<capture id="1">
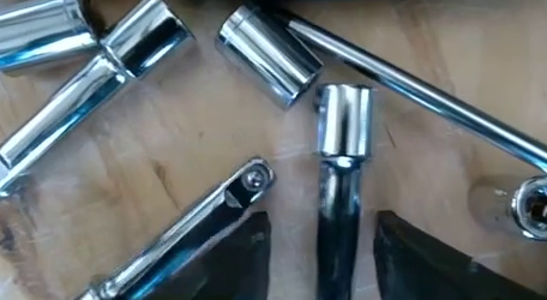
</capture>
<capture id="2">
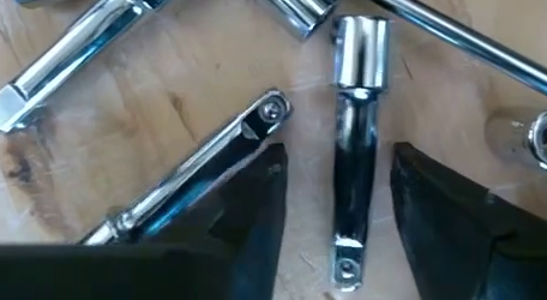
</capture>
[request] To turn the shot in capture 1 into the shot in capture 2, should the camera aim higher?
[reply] No
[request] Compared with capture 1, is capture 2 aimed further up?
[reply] No
